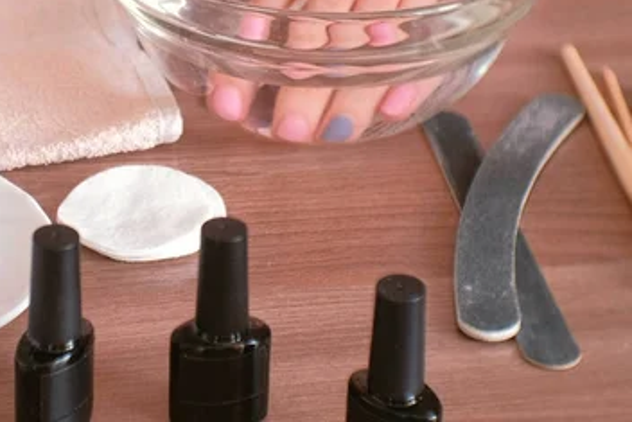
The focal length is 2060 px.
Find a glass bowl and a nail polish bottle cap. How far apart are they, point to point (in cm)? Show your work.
Glass bowl: at (259, 47), depth: about 79.2 cm
Nail polish bottle cap: at (397, 340), depth: about 63.6 cm
Gap in the image plane: about 9.6 cm
Depth gap = 79.2 - 63.6 = 15.6 cm
Straight-line distance = sqrt(gap in the image plane^2 + depth gap^2) = sqrt(9.6^2 + 15.6^2) = 18.3 cm
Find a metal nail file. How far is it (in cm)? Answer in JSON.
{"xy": [530, 279], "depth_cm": 74.5}
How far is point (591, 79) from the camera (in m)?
0.87
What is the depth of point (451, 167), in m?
0.81
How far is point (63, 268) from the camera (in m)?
0.65
